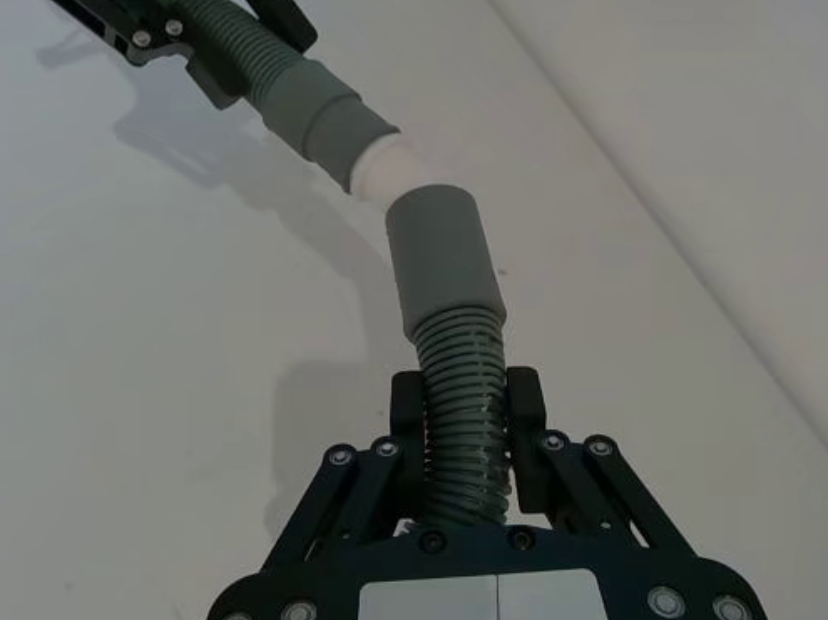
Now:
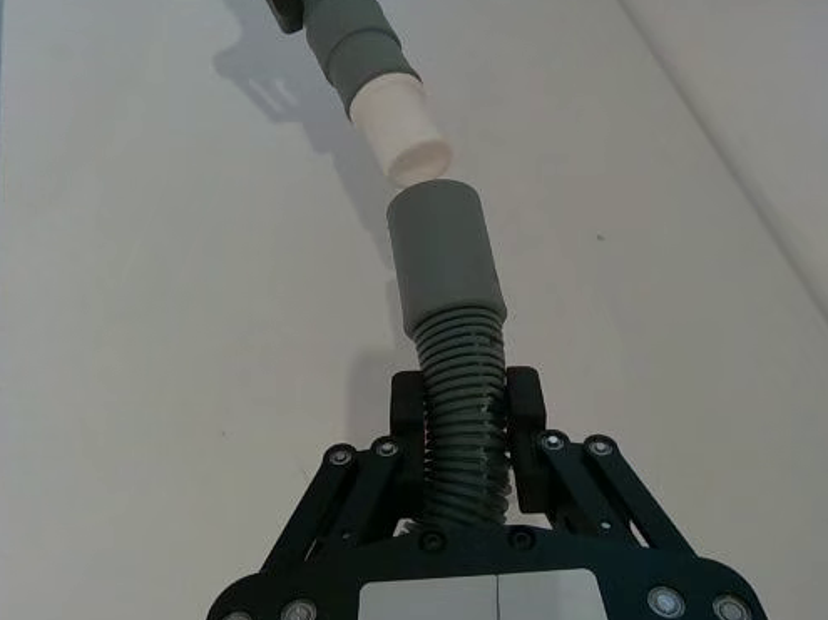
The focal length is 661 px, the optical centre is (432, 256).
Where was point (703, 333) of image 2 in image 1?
[613, 373]
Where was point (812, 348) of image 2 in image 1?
[721, 375]
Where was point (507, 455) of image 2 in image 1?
on the gripper
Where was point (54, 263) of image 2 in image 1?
out of view
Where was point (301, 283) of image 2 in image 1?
[160, 374]
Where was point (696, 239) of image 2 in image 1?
[597, 271]
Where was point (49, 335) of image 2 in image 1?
out of view
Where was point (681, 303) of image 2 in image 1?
[588, 342]
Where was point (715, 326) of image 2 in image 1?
[624, 364]
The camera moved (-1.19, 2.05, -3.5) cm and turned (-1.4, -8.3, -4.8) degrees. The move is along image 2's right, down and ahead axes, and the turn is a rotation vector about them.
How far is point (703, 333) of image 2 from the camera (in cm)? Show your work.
In image 1: (613, 373)
Lens distortion: small
With the camera's turn undone = (613, 373) rotated by (1.4, 8.3, 4.8) degrees = (709, 381)
Disparity in y = 381 − 333 = 48 px
Pixels from centre = 381 − 256 = 125 px
Depth = (focal length × move down − pixels from centre × move ahead) ÷ disparity = (661 × 2.05 − 125 × (-3.5)) ÷ 48 = (1355.05 − (-437.5)) ÷ 48 = 1792.55 ÷ 48 = 37.3 cm
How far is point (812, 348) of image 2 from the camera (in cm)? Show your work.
In image 1: (721, 375)
Lens distortion: small
With the camera's turn undone = (721, 375) rotated by (1.4, 8.3, 4.8) degrees = (830, 397)
Disparity in y = 397 − 348 = 49 px
Pixels from centre = 397 − 256 = 141 px
Depth = (focal length × move down − pixels from centre × move ahead) ÷ disparity = (661 × 2.05 − 141 × (-3.5)) ÷ 49 = (1355.05 − (-493.5)) ÷ 49 = 1848.55 ÷ 49 = 37.7 cm
